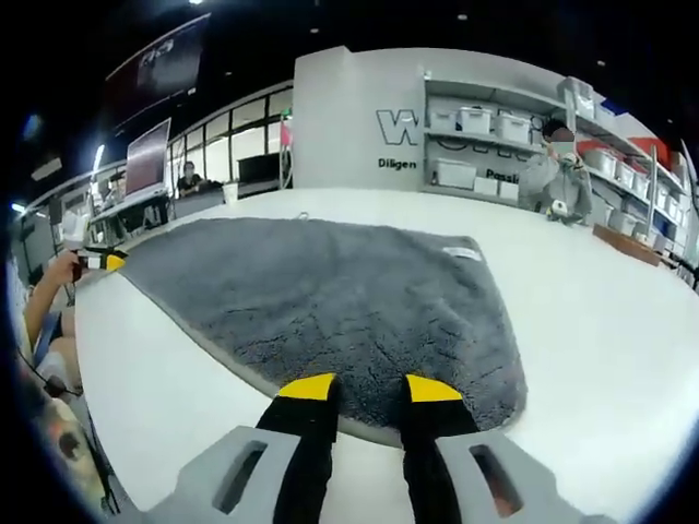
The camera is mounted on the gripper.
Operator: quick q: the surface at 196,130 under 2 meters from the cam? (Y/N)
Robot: N
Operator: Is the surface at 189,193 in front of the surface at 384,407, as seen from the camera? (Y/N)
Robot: N
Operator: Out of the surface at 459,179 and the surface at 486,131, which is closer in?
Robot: the surface at 486,131
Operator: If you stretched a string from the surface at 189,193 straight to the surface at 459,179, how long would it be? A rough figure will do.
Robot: 3.2 meters
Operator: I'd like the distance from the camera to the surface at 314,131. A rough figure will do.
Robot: 2.5 meters
